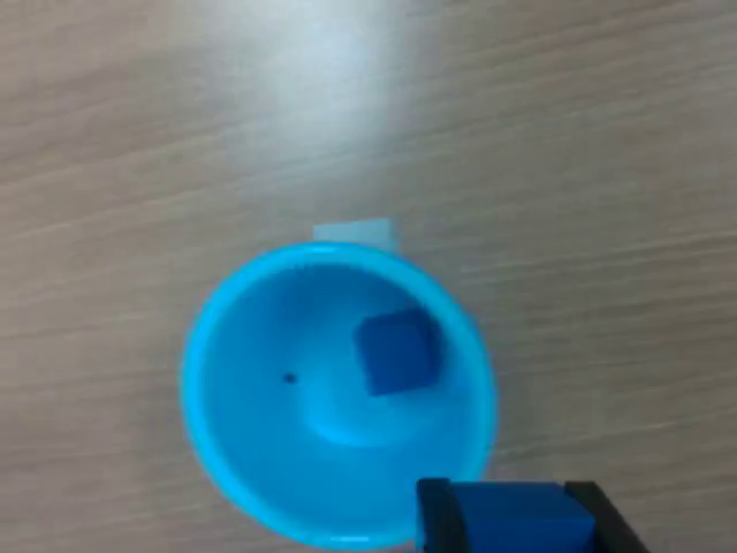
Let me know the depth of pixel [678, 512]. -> 0.285 m
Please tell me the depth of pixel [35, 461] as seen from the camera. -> 0.323 m
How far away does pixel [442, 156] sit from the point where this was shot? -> 0.279 m
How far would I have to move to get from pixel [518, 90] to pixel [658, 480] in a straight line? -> 0.164 m
